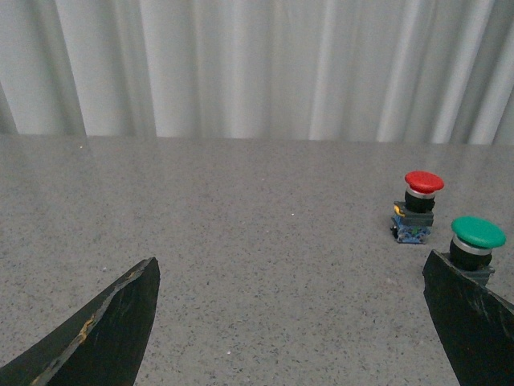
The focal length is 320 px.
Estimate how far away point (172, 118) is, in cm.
64.6
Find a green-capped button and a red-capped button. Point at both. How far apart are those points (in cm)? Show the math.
Green-capped button: pixel (475, 231), depth: about 25.1 cm
Red-capped button: pixel (426, 182), depth: about 32.3 cm
Gap in the image plane: about 4.1 cm
Depth gap = 32.3 - 25.1 = 7.2 cm
Distance = sqrt(gap in the image plane^2 + depth gap^2) = sqrt(4.1^2 + 7.2^2) = 8.3 cm
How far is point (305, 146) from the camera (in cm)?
63.8
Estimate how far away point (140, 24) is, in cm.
56.3
